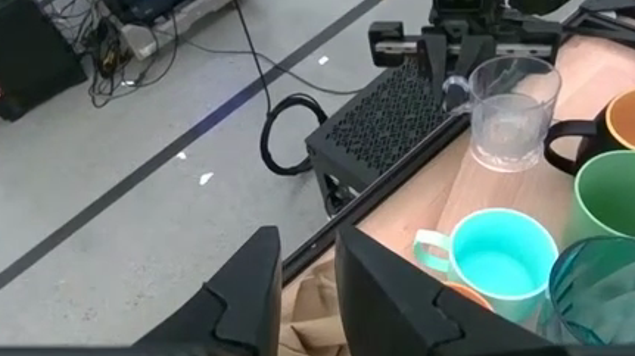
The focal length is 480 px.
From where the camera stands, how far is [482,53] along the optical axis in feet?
1.570

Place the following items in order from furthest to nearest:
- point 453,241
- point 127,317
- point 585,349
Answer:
point 127,317 > point 453,241 > point 585,349

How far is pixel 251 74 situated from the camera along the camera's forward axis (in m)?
2.141

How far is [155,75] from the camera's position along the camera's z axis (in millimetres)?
2248

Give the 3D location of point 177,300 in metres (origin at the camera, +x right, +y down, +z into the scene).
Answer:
(-0.466, 0.408, 1.545)

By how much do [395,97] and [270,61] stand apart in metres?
1.223

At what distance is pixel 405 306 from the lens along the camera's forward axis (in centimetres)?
7.0

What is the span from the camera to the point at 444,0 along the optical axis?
480 millimetres

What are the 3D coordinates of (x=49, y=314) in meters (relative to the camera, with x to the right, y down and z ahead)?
(-0.949, 0.484, 1.592)

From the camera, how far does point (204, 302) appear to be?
6.8 centimetres

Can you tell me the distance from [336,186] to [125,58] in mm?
1709

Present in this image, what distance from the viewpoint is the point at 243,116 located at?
1.991m

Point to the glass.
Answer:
[513, 109]

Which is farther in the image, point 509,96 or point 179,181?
point 179,181

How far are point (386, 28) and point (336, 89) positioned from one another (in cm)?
152.9

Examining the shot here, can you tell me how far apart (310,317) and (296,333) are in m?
0.081

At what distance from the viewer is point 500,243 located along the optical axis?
472 millimetres

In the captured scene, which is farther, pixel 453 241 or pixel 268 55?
pixel 268 55
